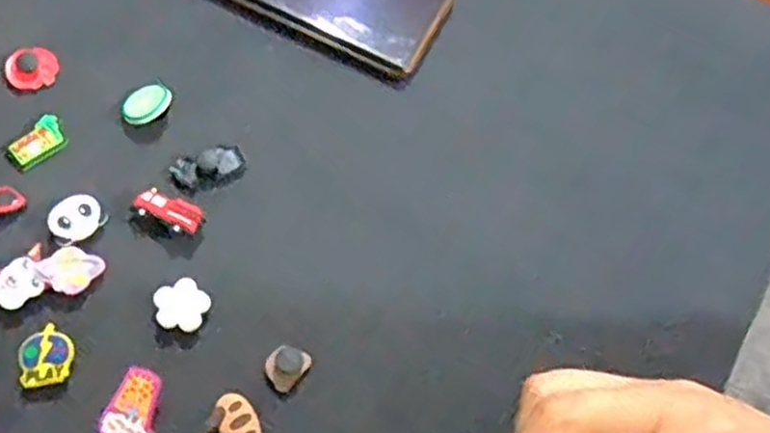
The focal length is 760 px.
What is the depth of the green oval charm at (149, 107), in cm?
38.4
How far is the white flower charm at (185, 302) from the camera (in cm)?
33.5
